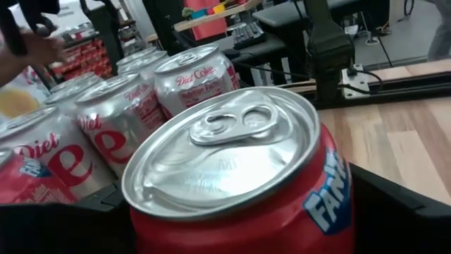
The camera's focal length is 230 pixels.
The gripper lines up with the silver pull-tab lid at <212, 130> by moving to the left.
The way the toppled red can at <237, 186> must go, vertically in the frame, to land at the silver pull-tab lid at <212, 130> is up.
